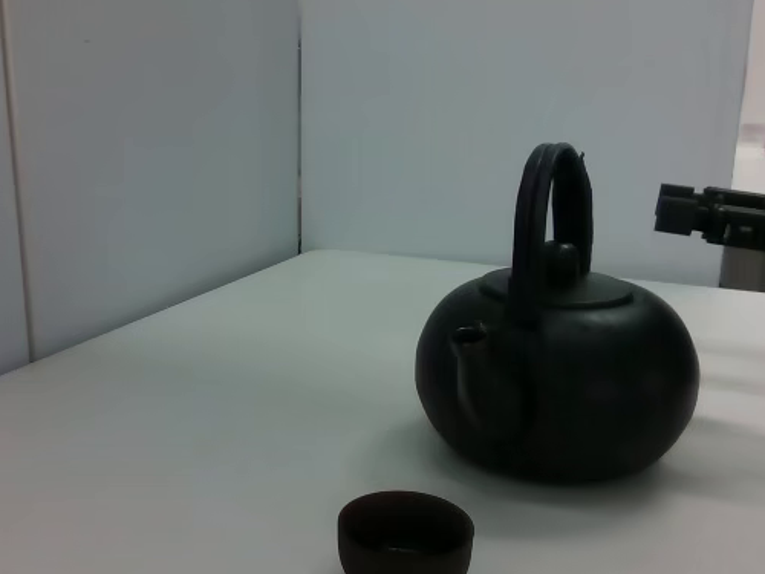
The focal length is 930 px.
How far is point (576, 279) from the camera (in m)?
0.456
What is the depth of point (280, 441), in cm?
49.9
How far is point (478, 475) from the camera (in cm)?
45.7
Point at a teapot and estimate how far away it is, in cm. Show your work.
Position in the image: (557, 369)
Opposite edges: (425, 409), (631, 283)
Size in the image = √((631 - 425)² + (409 - 283)²) = 241 px
True size ≈ 11.6 cm
Distance = focal length · true size / size in the image = 930 · 11.6 / 241 = 44.8 cm
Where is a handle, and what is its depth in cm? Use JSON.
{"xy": [554, 163], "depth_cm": 43.2}
